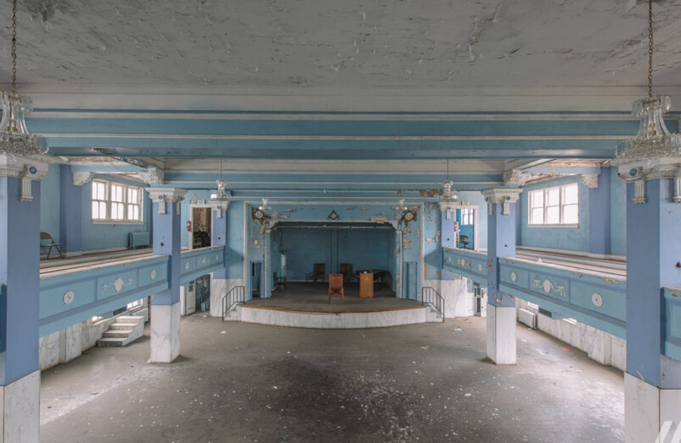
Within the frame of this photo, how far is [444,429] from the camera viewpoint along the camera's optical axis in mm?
5636

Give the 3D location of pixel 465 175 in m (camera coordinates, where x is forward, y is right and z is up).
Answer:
(8.15, 3.10, 1.14)

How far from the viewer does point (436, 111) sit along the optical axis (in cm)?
395

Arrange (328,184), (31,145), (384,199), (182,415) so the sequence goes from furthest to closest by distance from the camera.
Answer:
(384,199) > (328,184) > (182,415) > (31,145)

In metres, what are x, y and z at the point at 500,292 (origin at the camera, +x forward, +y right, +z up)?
(8.21, 3.97, -1.75)

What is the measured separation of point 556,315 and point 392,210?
768cm

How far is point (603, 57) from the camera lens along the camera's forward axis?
317cm

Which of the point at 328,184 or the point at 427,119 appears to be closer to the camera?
the point at 427,119

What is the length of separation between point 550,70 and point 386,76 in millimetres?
1696

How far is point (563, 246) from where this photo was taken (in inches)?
415

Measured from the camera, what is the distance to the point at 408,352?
366 inches

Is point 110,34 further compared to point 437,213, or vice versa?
point 437,213

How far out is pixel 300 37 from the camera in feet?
9.10

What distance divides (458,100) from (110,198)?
36.9 ft

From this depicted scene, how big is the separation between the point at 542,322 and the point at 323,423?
903cm

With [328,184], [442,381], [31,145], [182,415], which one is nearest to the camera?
[31,145]

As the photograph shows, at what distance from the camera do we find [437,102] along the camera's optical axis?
155 inches

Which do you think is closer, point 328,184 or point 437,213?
point 328,184

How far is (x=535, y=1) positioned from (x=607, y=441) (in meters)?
6.65

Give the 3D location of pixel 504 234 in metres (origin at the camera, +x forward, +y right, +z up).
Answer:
(8.21, 4.08, -0.32)

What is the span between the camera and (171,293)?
829 centimetres

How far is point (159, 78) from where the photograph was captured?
142 inches

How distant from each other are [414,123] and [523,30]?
5.09 feet
